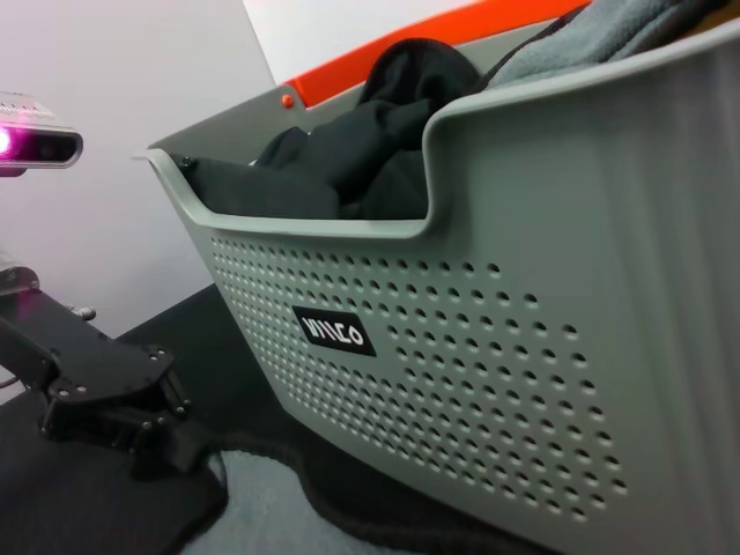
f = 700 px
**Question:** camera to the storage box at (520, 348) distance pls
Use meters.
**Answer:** Its depth is about 0.23 m.

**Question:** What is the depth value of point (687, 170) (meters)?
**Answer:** It's roughly 0.17 m from the lens.

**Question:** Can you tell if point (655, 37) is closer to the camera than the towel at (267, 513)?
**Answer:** Yes.

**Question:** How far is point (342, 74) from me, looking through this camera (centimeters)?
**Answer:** Roughly 50 cm from the viewpoint.

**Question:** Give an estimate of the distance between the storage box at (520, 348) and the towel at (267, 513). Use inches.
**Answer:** Somewhere around 8 in.

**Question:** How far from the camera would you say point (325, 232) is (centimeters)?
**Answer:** Point (325, 232) sits about 25 cm away.

